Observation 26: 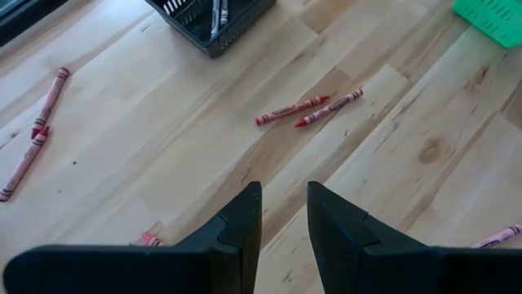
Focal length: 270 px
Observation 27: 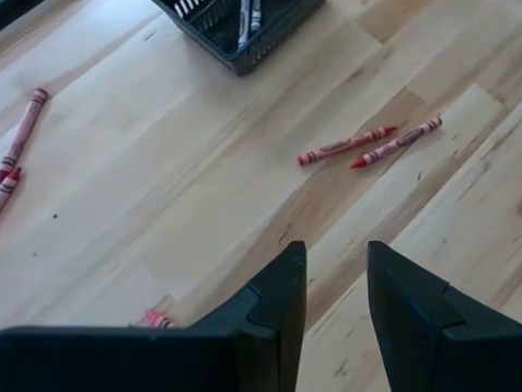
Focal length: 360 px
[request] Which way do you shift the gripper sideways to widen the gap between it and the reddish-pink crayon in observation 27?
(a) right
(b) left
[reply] a
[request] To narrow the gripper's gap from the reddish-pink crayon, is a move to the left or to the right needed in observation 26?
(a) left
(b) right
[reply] a
